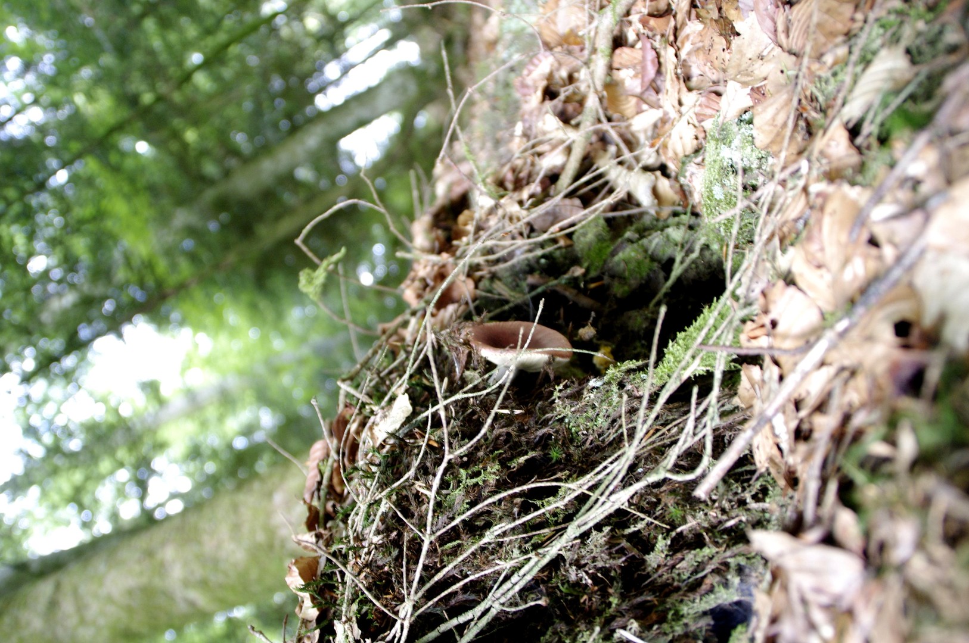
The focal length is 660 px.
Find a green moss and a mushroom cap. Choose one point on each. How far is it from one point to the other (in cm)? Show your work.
Green moss: at (690, 342), depth ≈ 36.9 cm
Mushroom cap: at (515, 347), depth ≈ 39.9 cm
Offset in the image plane ≈ 9.7 cm
Depth offset = 39.9 - 36.9 = 3.0 cm
Straight-line distance = √(offset in the image plane² + depth offset²) = √(9.7² + 3.0²) = 10.2 cm
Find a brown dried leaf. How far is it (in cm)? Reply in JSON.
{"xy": [783, 322], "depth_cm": 31.1}
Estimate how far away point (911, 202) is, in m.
0.25
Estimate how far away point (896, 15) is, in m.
0.28
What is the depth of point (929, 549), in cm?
21.9
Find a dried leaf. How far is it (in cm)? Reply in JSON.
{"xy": [878, 81], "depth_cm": 28.9}
